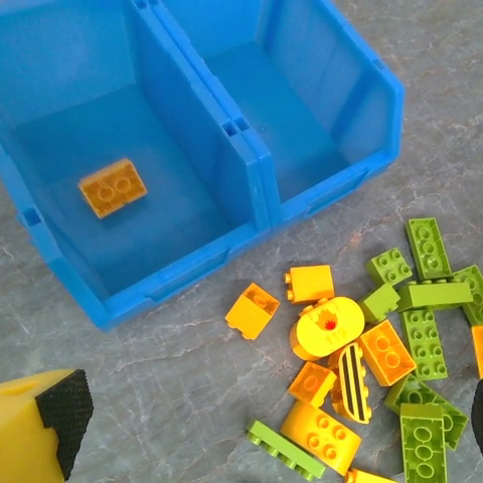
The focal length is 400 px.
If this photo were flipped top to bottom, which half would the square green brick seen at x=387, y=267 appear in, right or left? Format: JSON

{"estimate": "right"}

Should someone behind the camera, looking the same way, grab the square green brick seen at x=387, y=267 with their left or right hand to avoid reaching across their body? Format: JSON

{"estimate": "right"}

